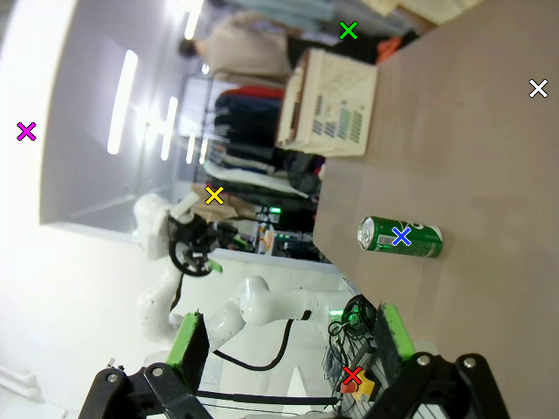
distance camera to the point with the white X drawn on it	0.27 m
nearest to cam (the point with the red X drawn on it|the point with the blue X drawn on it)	the point with the blue X drawn on it
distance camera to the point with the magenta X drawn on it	1.53 m
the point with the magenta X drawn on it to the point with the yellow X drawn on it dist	1.39 m
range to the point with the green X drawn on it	1.85 m
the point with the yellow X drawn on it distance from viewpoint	2.07 m
